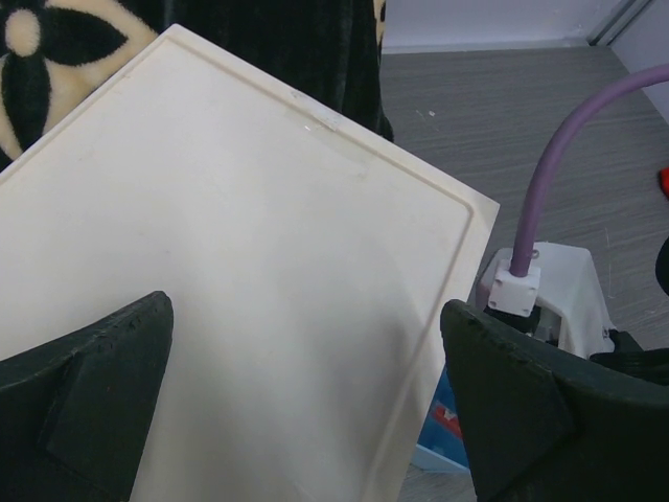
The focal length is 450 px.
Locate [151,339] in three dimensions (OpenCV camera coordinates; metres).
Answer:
(-0.053, 0.025, 0.127)

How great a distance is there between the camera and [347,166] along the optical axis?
0.196 metres

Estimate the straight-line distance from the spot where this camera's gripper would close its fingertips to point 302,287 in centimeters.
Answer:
1.7

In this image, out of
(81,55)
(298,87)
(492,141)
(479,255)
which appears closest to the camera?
(479,255)

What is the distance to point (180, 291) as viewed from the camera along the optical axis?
0.499ft

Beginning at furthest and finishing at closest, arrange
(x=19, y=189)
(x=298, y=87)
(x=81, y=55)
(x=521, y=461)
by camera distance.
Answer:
1. (x=298, y=87)
2. (x=81, y=55)
3. (x=19, y=189)
4. (x=521, y=461)

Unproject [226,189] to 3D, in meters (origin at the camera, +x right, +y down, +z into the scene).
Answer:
(-0.043, -0.024, 0.176)

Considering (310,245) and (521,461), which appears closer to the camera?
(521,461)

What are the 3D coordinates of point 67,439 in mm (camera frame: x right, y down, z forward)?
(-51, 36, 82)

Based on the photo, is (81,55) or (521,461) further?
(81,55)

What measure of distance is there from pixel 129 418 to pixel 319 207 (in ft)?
0.341

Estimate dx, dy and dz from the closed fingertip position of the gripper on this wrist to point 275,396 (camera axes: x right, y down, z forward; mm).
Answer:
(-9, 28, -5)

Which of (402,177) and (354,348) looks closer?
(354,348)

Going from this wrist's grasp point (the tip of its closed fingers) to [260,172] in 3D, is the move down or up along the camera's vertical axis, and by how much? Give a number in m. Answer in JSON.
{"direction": "up", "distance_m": 0.051}

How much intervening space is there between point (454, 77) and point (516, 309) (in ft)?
1.600

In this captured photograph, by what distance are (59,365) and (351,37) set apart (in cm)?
32.4

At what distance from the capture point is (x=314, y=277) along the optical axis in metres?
0.167

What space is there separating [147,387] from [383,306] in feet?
0.279

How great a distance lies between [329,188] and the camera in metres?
0.188

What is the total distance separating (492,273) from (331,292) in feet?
0.306

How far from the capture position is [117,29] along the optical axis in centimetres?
26.3

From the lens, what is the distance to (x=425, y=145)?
1.776ft

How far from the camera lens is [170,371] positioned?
13.9cm

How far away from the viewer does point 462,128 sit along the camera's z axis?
0.572 metres

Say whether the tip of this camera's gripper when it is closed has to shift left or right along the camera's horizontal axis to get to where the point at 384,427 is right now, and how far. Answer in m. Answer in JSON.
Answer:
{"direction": "right", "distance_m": 0.027}

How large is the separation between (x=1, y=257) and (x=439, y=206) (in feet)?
0.556

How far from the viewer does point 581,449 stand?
73mm
